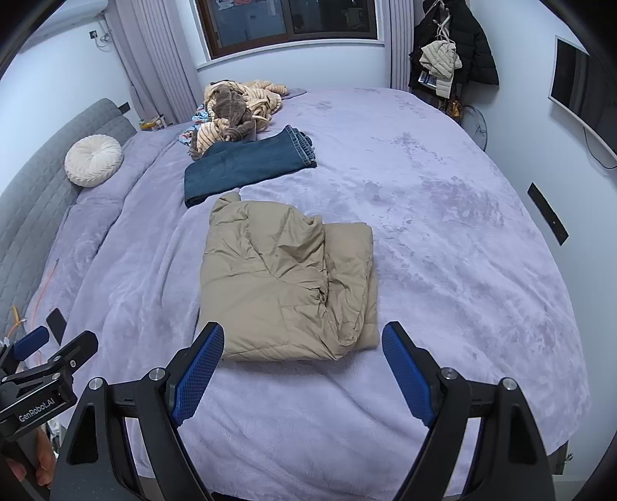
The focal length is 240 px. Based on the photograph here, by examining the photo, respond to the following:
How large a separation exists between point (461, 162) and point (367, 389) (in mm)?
774

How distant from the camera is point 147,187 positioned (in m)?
0.762

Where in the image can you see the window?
(289, 23)

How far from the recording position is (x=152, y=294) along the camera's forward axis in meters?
0.482

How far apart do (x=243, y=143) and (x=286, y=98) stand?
0.665m

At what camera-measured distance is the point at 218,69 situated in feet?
4.547

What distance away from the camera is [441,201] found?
544mm

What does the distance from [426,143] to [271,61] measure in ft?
4.859

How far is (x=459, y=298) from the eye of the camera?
394 millimetres

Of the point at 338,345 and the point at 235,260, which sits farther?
the point at 235,260

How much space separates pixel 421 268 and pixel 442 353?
184mm

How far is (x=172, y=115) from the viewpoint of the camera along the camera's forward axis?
5.386 ft

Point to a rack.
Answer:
[445,22]

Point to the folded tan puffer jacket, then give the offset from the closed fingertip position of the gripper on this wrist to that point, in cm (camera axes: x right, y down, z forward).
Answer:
[289, 285], offset (-1.9, -0.4, 22.6)

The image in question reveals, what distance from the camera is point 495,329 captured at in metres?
0.333

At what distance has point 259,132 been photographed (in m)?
0.922

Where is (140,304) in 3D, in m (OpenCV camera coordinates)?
(-0.394, 0.100, 0.479)

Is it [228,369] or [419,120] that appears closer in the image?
[228,369]

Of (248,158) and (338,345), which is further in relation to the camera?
(248,158)

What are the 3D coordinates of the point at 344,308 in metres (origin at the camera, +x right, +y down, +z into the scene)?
(0.061, 0.064, 0.334)
